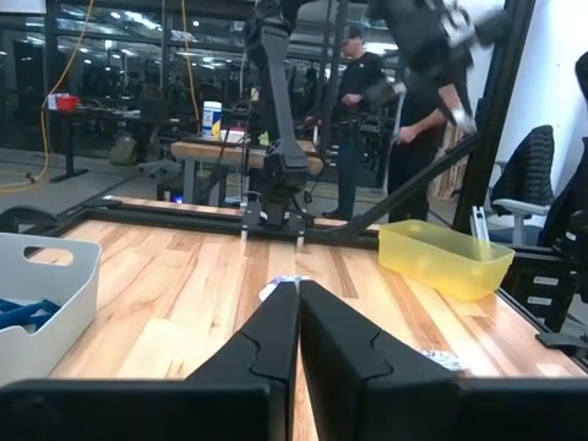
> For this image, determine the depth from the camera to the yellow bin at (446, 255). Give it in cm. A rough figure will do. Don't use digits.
sixty-three centimetres
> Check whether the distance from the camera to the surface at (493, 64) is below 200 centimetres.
yep
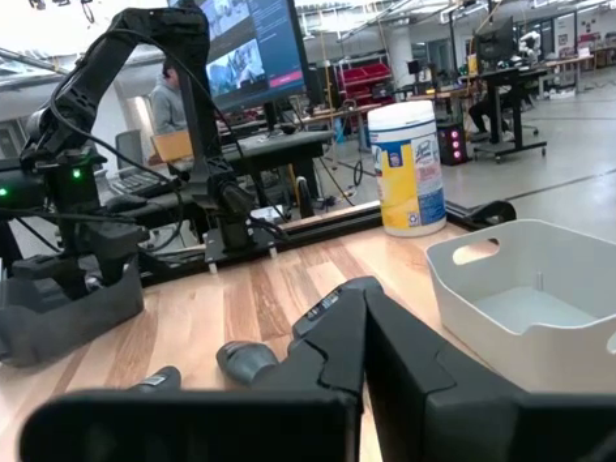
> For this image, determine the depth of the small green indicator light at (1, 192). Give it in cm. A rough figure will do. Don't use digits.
fifty-one centimetres
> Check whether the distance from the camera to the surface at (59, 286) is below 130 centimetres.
yep
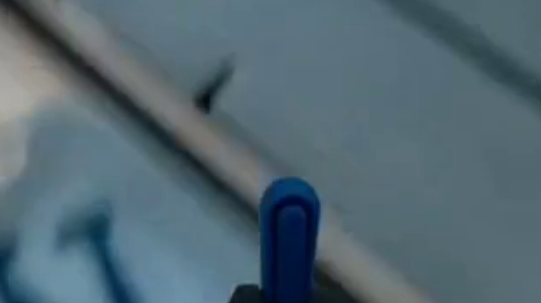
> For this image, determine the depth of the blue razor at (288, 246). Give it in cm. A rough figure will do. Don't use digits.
eight centimetres
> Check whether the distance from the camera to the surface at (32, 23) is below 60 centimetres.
yep
